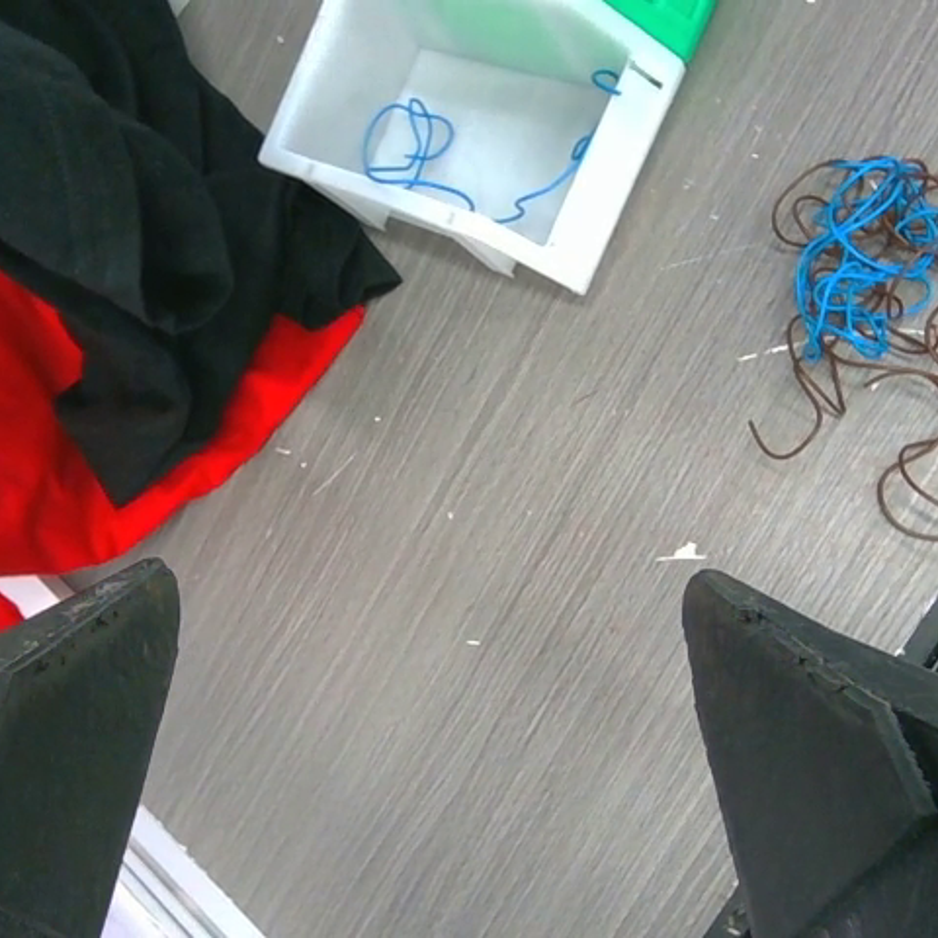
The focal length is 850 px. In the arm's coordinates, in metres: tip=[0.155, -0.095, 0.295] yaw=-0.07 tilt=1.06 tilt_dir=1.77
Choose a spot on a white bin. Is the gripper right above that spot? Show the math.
White bin: pixel (495, 59)
Going straight down, the gripper lands at: (690, 578)
Error right in the image ≈ -0.089 m
Error up in the image ≈ 0.282 m
Image right, in the arm's axes = (cos(yaw), sin(yaw)) = (cos(-0.07), sin(-0.07)) = (0.998, -0.070)
Image up, in the arm's axes = (-sin(yaw), cos(yaw)) = (0.070, 0.998)
Move = error right × image right + error up × image up = -0.089 × (0.998, -0.070) + 0.282 × (0.070, 0.998) = (-0.069, 0.288) m
New position = tip + move = (0.155, -0.095) + (-0.069, 0.288) = (0.086, 0.193) m
Distance to move = √((-0.069)² + 0.288²) = 0.296 m
Lined up (within 0.02 m)? 0.296 ≥ 0.02, so no
